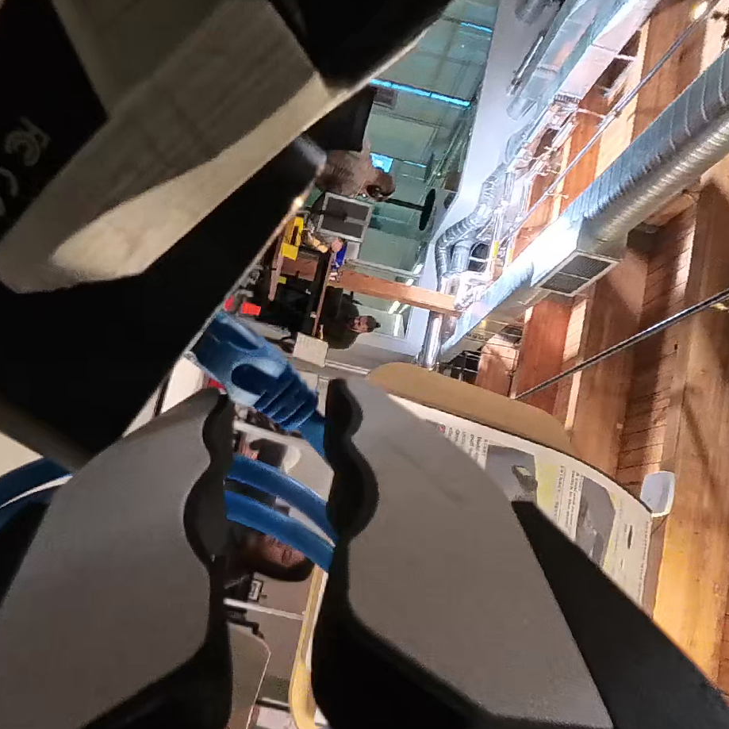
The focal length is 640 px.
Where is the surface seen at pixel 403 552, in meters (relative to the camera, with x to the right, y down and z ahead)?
(0.005, 0.026, 0.084)

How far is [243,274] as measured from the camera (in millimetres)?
111

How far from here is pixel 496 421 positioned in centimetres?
61.9

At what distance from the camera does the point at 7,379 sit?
10.3 centimetres

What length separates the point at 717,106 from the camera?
3413 millimetres

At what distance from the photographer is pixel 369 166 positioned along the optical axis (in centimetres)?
425.9

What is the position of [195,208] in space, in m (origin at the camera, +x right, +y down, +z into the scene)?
(-0.025, -0.021, 0.090)

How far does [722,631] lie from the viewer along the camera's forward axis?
3429 mm

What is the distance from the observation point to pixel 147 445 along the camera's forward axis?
0.102 metres

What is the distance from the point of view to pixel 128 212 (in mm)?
86

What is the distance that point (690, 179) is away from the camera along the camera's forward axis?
3.890m
